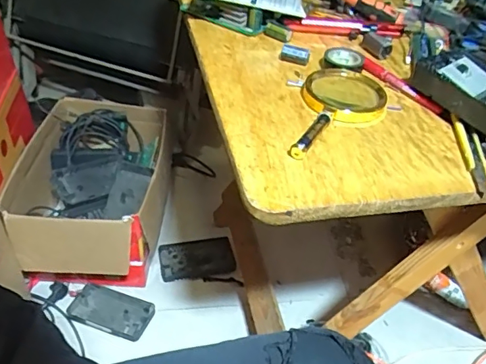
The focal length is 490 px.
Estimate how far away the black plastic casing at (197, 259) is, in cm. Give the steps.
Edges: (159, 267), (234, 257)
Actual size ≈ 16.6 cm
Size in the image = sqrt((234 - 159)^2 + (267 - 257)^2) = 76 px
Distance from the camera = focal length * actual size / size in the image = 490 * 16.6 / 76 = 107.0 cm
